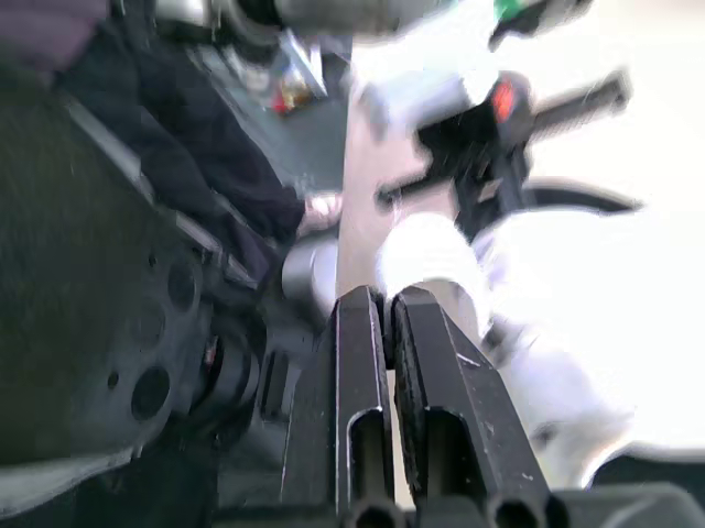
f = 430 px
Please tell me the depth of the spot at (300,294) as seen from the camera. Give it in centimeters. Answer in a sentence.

The spot at (300,294) has a depth from the camera of 43.1cm.

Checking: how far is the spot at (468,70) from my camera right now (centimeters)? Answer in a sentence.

The spot at (468,70) appears at a camera distance of 14.6cm.

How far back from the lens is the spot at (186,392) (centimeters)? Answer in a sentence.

The spot at (186,392) sits 28.0cm from the camera.

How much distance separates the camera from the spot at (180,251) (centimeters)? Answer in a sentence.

The estimated depth of the spot at (180,251) from the camera is 26.6cm.

